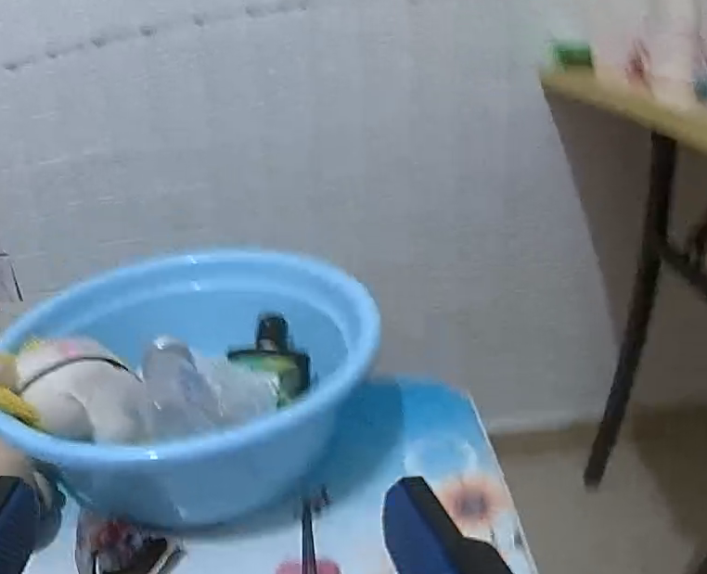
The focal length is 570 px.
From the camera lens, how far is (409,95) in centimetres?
78.4

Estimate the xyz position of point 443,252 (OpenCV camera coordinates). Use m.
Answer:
(0.143, -0.054, 0.895)

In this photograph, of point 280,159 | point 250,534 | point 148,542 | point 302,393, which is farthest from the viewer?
point 280,159

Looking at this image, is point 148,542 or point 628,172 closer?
point 148,542

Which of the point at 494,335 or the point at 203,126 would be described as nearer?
the point at 203,126

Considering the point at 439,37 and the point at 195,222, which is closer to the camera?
the point at 439,37

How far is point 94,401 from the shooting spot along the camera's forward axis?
0.261 m

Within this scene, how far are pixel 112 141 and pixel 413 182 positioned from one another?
0.450 meters

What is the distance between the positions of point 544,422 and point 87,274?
89.1 cm

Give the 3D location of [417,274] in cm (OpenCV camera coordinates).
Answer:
(10.4, -2.0, 90.8)

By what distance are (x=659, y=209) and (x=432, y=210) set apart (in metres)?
0.355

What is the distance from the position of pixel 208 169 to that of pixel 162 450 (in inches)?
25.12

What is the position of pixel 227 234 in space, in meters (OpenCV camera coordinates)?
(-0.190, -0.082, 0.853)

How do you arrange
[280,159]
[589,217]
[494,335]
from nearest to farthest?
[280,159]
[589,217]
[494,335]

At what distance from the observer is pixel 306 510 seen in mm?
321

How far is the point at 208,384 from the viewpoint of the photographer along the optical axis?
1.021ft

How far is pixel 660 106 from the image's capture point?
0.494 meters

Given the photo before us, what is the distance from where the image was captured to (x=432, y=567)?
3.36 inches

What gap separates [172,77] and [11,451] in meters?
0.600

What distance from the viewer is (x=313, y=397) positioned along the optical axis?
268mm

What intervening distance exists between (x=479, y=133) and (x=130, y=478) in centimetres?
71.5

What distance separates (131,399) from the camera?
0.283m

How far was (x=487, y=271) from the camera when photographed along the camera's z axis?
0.914 metres
